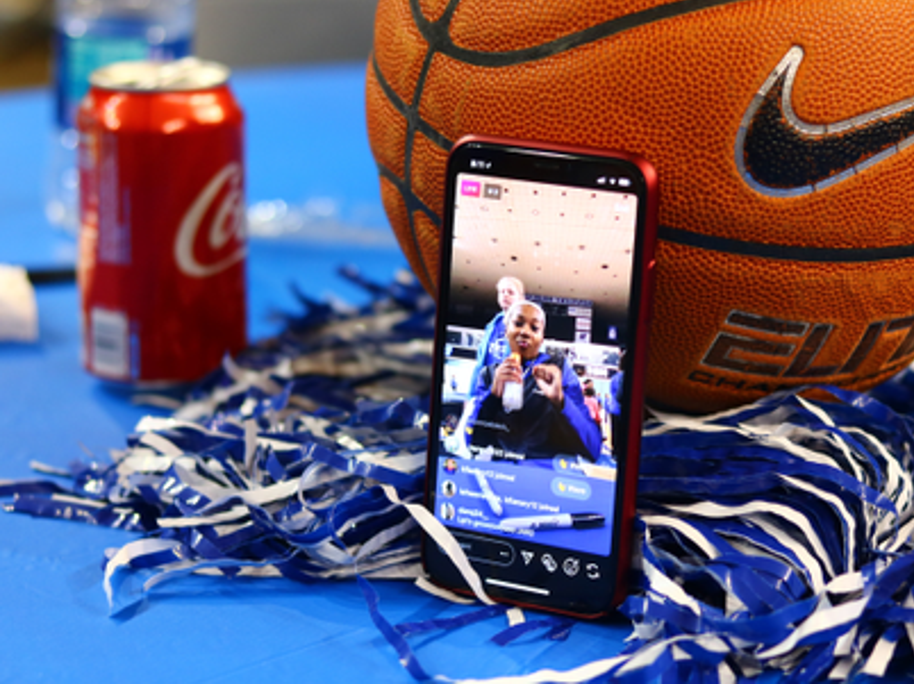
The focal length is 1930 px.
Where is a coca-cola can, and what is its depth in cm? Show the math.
Location: (160, 221)
Edges: (160, 385), (162, 62)
Apparent span = sqrt((162 - 160)**2 + (385 - 62)**2) = 323 px
True span ~ 12.6 cm
Distance from the camera = focal length * true span / apparent span = 1930 * 12.6 / 323 = 75.3 cm
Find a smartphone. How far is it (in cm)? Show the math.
Location: (542, 369)
Edges: (533, 605), (546, 146)
Apparent span = sqrt((546 - 533)**2 + (605 - 146)**2) = 459 px
True span ~ 14.5 cm
Distance from the camera = focal length * true span / apparent span = 1930 * 14.5 / 459 = 61.0 cm
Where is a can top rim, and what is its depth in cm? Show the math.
Location: (160, 76)
Edges: (89, 78), (228, 73)
Apparent span = sqrt((228 - 89)**2 + (78 - 73)**2) = 139 px
True span ~ 5.5 cm
Distance from the camera = focal length * true span / apparent span = 1930 * 5.5 / 139 = 76.4 cm
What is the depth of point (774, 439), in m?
0.630
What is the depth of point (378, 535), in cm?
62.6
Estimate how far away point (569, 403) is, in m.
0.610
